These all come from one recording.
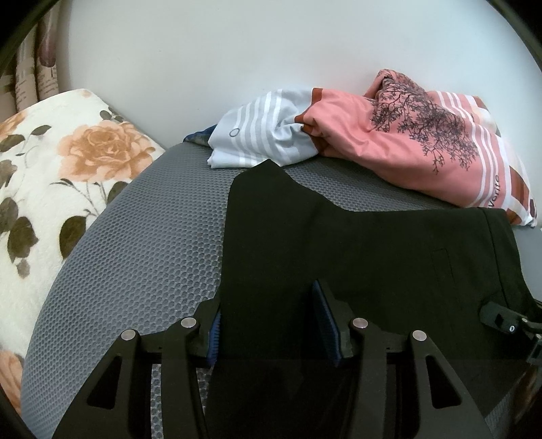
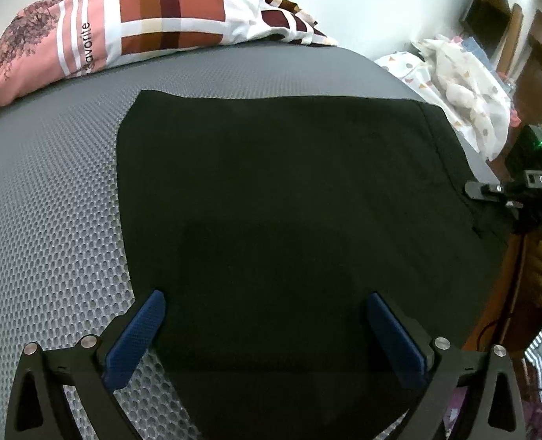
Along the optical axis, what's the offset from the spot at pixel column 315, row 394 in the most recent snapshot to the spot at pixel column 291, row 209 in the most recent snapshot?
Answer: By about 5.2 cm.
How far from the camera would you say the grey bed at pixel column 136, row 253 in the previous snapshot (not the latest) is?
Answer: Close to 15.9 cm.
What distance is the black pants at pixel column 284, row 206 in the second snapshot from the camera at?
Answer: Approximately 14.7 cm.
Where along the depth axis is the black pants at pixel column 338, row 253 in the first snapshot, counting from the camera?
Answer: About 14.1 cm from the camera.
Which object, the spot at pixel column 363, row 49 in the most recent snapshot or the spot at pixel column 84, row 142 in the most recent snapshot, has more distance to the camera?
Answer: The spot at pixel column 363, row 49 in the most recent snapshot is further away.
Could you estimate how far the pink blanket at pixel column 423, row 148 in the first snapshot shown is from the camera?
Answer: Roughly 19.5 cm.
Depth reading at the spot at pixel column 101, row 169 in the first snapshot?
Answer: 21.5 cm, roughly.
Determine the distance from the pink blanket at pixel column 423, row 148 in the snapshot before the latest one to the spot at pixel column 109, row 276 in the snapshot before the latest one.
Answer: That's roughly 36.4 cm.
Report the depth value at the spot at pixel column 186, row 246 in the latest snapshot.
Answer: 12.6 cm.
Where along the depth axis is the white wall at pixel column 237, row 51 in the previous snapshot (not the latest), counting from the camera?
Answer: Approximately 27.3 cm.
